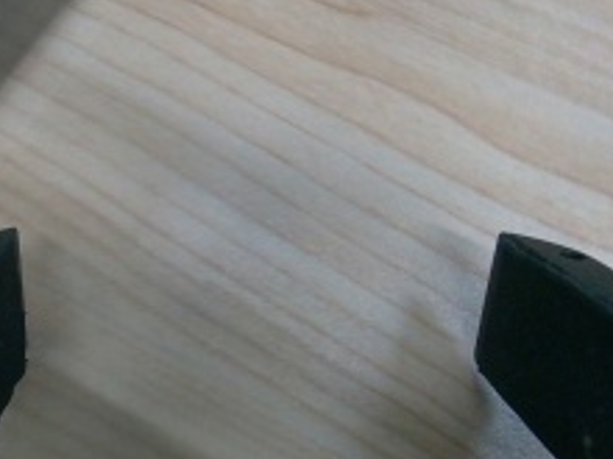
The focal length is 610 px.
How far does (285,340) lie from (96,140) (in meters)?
0.054

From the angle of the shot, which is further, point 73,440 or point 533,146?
point 533,146

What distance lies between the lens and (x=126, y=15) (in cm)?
13.0

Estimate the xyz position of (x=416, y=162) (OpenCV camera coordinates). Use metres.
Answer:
(0.021, -0.013, 0.127)

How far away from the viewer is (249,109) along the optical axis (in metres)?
0.125

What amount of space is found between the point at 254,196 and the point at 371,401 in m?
0.043

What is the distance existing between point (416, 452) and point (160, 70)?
0.088 metres

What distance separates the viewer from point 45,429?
9.3cm

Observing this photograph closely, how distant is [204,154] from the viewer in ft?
0.391

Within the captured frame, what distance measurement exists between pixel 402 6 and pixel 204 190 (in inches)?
2.57

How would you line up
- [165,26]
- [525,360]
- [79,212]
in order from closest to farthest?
[525,360]
[79,212]
[165,26]

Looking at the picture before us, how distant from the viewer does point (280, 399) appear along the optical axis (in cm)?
10.2

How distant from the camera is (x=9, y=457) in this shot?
9.0 cm

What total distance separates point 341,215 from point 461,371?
3.5cm

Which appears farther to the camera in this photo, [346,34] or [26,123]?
[346,34]

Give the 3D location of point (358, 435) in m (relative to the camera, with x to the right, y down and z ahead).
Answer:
(0.008, 0.034, 0.103)

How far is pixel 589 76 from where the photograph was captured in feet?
0.472

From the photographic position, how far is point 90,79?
0.122 meters

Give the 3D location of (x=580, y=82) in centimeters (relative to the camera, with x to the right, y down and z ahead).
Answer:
(5.7, -3.2, 14.3)

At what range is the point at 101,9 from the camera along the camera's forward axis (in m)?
0.130

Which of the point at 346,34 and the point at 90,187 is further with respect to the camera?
the point at 346,34

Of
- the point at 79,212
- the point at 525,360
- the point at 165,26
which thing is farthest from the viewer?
the point at 165,26

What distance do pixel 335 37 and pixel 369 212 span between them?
4.3 cm
